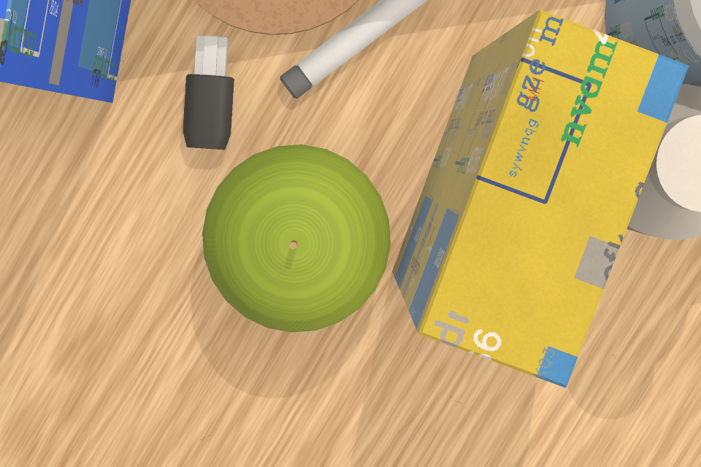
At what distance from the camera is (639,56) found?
0.373 metres

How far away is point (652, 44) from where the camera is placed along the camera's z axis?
1.610ft

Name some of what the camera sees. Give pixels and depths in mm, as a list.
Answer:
- plug (209, 96): 549 mm

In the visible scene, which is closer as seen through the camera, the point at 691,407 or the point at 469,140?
the point at 469,140

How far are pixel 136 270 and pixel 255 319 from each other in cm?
6.6

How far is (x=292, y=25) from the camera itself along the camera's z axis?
55.8cm

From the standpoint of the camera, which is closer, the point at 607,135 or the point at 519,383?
the point at 607,135

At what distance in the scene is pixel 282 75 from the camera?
1.823ft

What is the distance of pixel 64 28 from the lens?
17.52 inches

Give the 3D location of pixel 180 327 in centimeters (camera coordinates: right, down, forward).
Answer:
(-6.7, 3.7, 56.9)

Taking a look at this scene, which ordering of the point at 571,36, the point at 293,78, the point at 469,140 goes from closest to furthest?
the point at 571,36 < the point at 469,140 < the point at 293,78

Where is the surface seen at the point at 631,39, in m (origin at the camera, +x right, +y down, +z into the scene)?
(0.100, -0.069, 0.517)

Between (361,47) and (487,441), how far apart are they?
0.532 feet

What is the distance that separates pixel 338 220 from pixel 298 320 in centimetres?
4.0

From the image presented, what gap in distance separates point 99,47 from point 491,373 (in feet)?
0.646

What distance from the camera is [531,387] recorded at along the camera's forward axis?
57.1 cm

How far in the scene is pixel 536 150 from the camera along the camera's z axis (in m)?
0.374

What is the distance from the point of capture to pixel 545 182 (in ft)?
1.230
